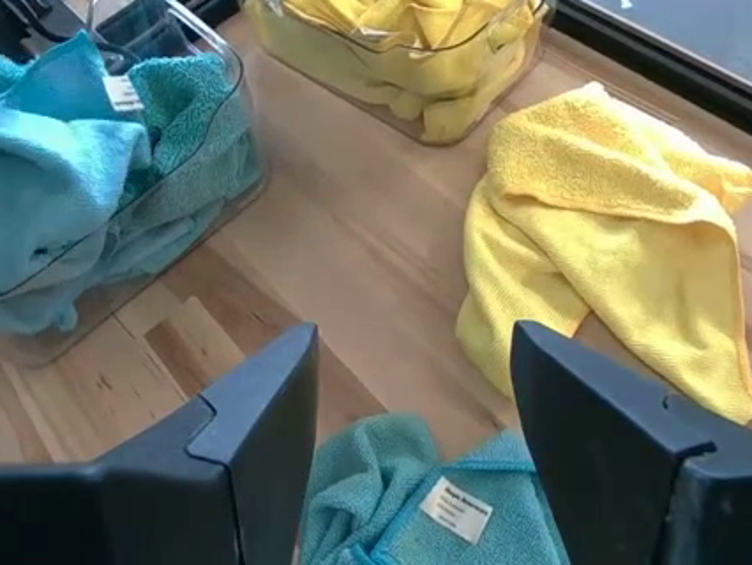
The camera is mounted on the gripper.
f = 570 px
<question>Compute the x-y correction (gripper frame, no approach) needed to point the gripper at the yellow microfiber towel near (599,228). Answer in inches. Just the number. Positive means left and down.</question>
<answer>-5.3, 2.4</answer>
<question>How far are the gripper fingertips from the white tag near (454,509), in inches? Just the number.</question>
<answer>8.8</answer>
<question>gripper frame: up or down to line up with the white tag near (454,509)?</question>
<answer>down</answer>
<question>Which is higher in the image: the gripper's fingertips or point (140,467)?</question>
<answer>the gripper's fingertips</answer>
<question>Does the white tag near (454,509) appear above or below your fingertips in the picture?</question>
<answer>below</answer>
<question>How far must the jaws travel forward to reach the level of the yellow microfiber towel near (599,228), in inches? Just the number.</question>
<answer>9.8</answer>
